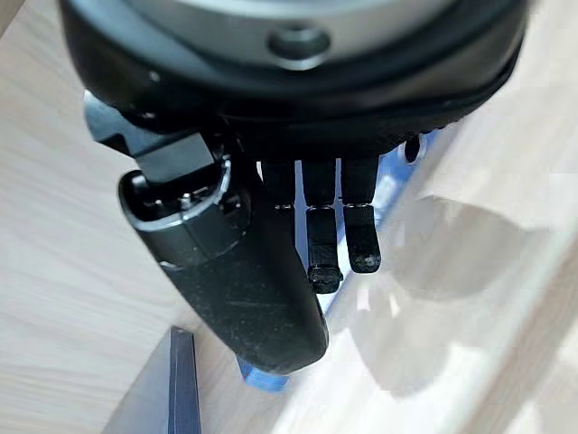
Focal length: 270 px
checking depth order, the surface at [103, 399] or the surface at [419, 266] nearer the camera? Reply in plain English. Checking the surface at [103, 399] against the surface at [419, 266], the one with less depth is the surface at [419, 266].
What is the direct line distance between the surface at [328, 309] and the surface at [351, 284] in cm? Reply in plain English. The Euclidean distance from the surface at [328, 309] to the surface at [351, 284] measures 2.9 cm.
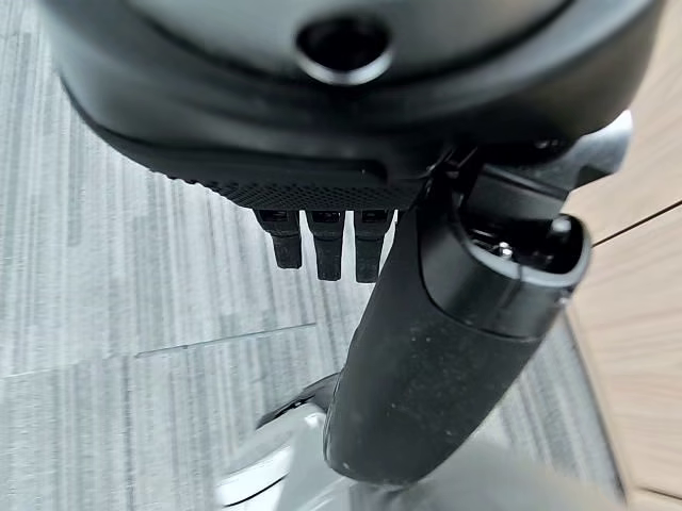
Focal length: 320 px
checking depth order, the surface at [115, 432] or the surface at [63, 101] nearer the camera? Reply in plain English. Checking the surface at [115, 432] against the surface at [63, 101], the one with less depth is the surface at [115, 432].
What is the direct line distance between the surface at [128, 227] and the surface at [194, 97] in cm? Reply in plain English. The Euclidean distance from the surface at [128, 227] to the surface at [194, 97] measures 73.7 cm.
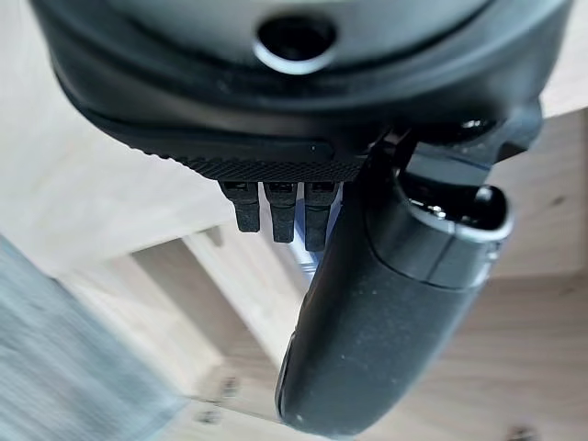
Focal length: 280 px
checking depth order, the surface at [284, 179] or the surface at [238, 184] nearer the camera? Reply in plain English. Checking the surface at [284, 179] against the surface at [238, 184], the one with less depth is the surface at [284, 179].
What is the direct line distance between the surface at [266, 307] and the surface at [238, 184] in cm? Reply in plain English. The Euclidean distance from the surface at [266, 307] to the surface at [238, 184] measures 24.8 cm.
